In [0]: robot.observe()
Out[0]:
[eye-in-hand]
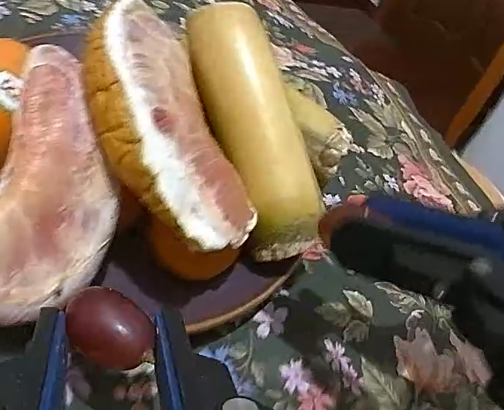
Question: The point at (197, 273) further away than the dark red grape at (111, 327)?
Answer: yes

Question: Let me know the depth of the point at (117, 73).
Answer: approx. 5.7 inches

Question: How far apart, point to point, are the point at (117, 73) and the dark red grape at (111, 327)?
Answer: approx. 3.3 inches

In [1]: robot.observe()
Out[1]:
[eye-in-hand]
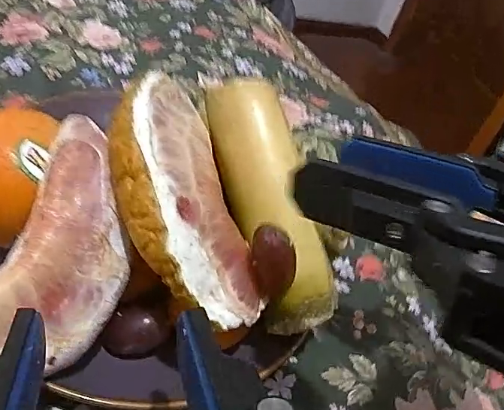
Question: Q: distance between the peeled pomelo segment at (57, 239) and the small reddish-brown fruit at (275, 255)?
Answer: approx. 3.2 inches

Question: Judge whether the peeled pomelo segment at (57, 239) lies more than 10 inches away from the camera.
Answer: no

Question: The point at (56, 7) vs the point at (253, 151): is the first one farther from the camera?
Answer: yes

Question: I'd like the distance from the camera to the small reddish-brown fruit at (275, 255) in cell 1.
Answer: approx. 6.8 inches

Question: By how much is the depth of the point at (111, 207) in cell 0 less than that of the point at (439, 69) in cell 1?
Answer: 73.6 inches

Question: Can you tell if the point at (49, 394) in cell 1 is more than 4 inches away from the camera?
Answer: yes

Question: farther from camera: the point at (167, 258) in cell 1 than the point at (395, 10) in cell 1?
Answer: no

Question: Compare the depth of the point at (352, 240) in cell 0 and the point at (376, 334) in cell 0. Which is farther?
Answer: the point at (376, 334) in cell 0

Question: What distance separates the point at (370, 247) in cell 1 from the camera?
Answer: approx. 11.2 inches

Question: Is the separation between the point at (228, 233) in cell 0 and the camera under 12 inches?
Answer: yes

